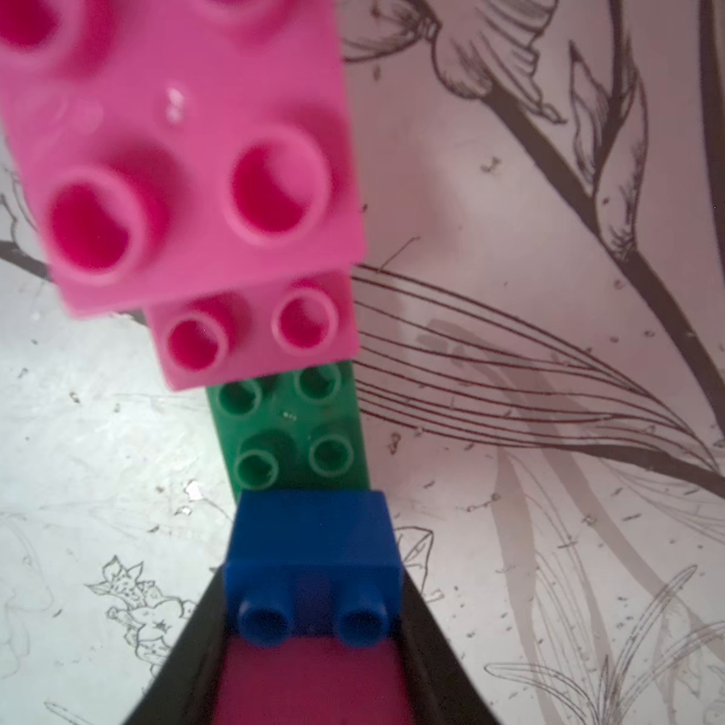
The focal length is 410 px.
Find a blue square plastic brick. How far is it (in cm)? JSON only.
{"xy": [305, 552], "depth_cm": 7.2}
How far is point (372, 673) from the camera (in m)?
0.068
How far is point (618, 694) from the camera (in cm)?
14.3
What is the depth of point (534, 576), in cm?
12.7
